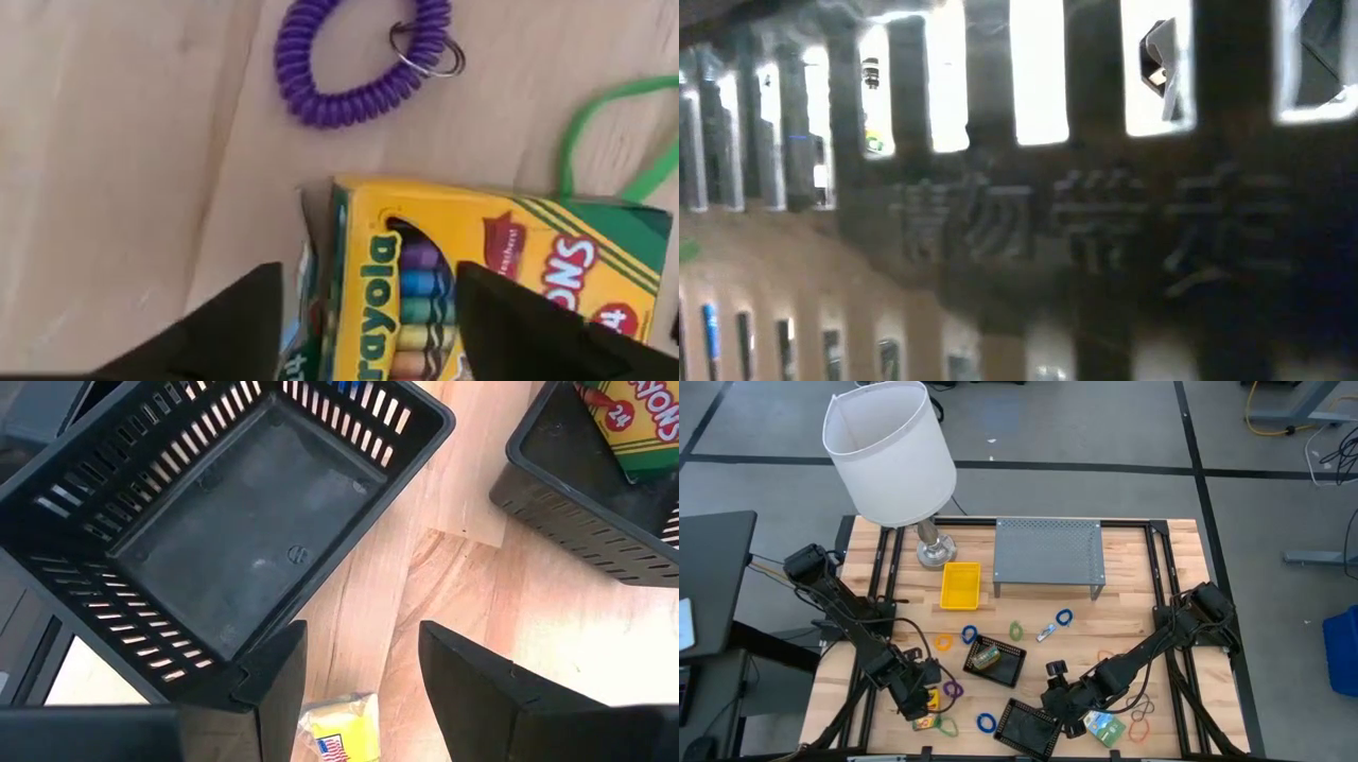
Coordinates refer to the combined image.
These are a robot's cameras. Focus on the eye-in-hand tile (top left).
Aligning the TCP with the yellow-green Crayola crayon box @ <466, 240> requires a shift to the right.
The lateral move that lines the hand up with the purple coil wristband @ <360, 31> is 1 millimetre left.
Measured from the camera, the yellow-green Crayola crayon box @ <466, 240> is 130 millimetres away.
